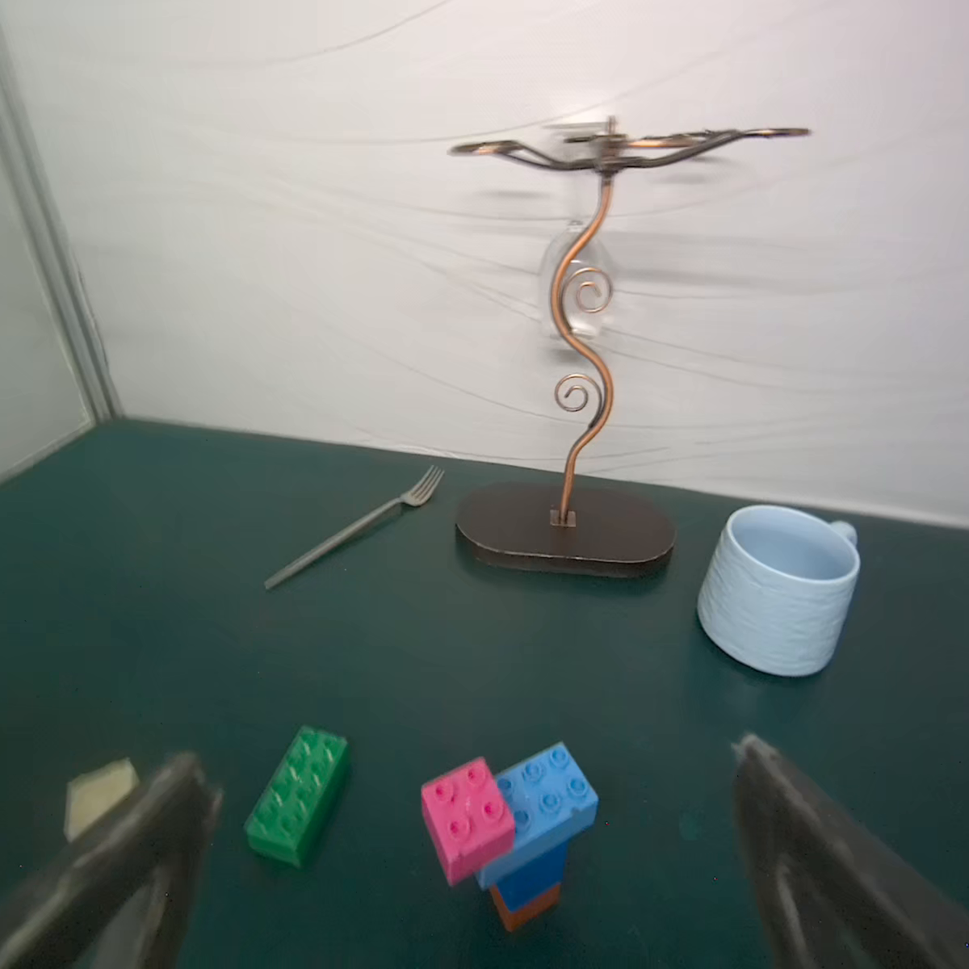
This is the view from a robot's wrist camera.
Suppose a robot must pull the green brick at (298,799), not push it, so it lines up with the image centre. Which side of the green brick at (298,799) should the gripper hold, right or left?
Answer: Right.
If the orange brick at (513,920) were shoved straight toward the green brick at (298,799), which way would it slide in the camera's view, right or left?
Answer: Left.
